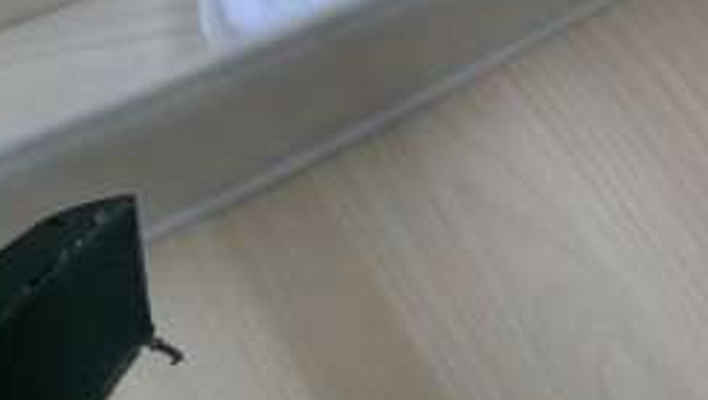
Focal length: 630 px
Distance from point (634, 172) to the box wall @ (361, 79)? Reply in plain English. Roughly 139 millimeters in a straight line.
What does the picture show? A dark gripper finger at the lower left over a light wood-grain surface, with a greyish raised edge crossing the view and part of a white object behind it.
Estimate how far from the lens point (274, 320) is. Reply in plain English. I'd estimate 249 millimeters.
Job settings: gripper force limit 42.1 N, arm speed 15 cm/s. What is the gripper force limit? 42.1 N
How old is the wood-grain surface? Can't tell from the photo.
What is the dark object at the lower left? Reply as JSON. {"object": "gripper finger"}
